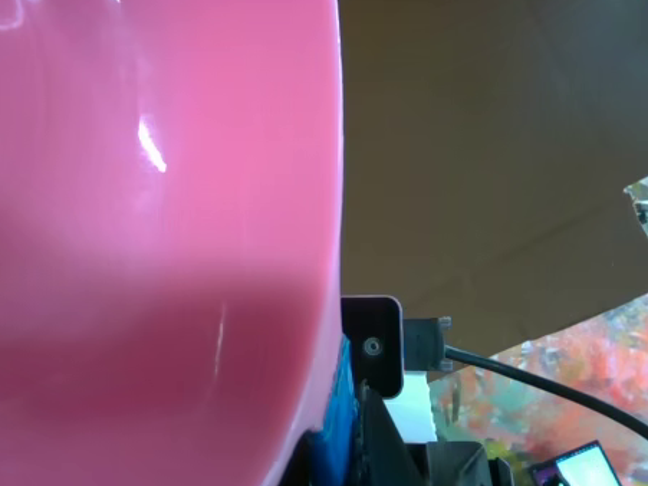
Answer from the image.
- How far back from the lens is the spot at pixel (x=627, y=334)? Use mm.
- 2167 millimeters from the camera.
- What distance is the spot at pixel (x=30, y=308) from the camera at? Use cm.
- 14.5 centimeters from the camera.
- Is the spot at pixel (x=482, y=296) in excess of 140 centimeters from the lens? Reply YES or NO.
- NO
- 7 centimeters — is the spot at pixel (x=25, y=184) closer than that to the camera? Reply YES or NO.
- NO
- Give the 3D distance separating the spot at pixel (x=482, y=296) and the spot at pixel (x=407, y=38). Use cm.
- It comes to 43.4 centimeters.
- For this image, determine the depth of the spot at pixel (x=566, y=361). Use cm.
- 234.7 centimeters.
